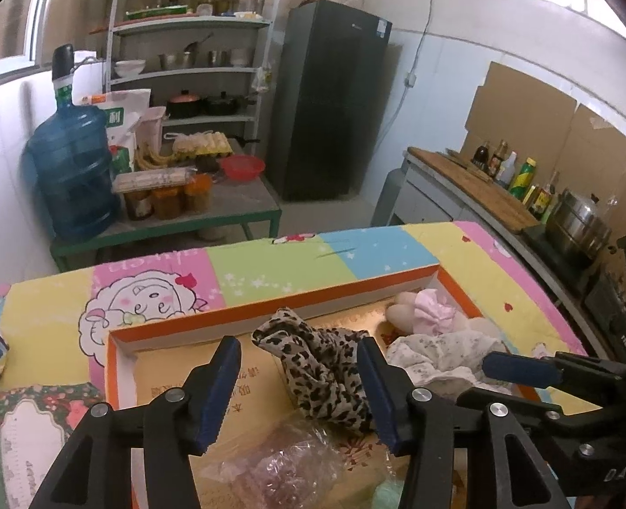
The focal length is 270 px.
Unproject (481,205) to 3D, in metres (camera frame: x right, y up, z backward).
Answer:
(0.574, 0.175, -0.783)

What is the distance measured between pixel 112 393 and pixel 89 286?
13.6 cm

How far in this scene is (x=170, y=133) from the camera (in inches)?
41.35

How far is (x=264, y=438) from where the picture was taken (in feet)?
0.368

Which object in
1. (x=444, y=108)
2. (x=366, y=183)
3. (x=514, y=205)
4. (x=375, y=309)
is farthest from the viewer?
(x=366, y=183)

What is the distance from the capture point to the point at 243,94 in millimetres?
1722

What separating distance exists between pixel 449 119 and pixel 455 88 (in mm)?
212

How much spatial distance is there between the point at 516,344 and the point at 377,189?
198.1cm

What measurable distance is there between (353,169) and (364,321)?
2.019 meters

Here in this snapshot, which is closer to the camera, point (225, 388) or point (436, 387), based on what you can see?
point (225, 388)

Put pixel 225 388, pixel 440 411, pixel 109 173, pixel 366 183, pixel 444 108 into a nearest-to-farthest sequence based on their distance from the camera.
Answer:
1. pixel 440 411
2. pixel 225 388
3. pixel 109 173
4. pixel 444 108
5. pixel 366 183

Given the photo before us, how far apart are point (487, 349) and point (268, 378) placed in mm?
155

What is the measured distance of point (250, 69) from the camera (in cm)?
138.2

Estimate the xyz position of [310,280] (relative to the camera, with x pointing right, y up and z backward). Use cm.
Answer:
(-0.2, -2.5, -25.4)

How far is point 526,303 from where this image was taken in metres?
0.298

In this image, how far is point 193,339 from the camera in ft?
0.551

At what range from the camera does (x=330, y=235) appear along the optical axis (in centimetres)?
31.7

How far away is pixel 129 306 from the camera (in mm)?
186

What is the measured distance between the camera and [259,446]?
0.354 feet

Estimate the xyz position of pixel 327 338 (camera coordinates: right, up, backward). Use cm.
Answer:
(0.9, -4.8, -15.0)

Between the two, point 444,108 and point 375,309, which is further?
point 444,108

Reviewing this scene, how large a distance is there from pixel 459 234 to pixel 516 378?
0.313 metres
